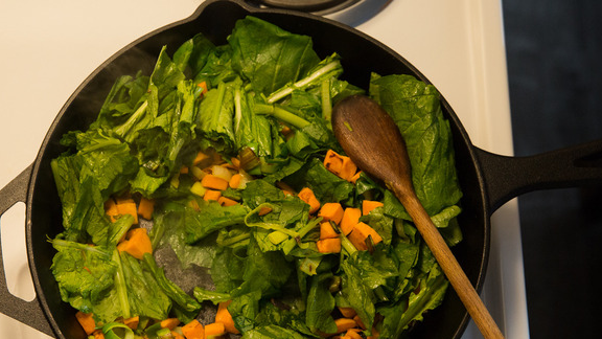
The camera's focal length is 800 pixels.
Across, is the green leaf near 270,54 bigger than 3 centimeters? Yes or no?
yes
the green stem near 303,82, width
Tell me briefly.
roughly 0.7 centimeters
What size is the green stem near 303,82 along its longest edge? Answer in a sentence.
It's about 6.0 centimeters long.
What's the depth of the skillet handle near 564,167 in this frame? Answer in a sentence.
The camera is 51.9 centimeters from the skillet handle near 564,167.
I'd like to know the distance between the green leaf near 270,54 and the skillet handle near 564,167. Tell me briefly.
approx 21.8 centimeters
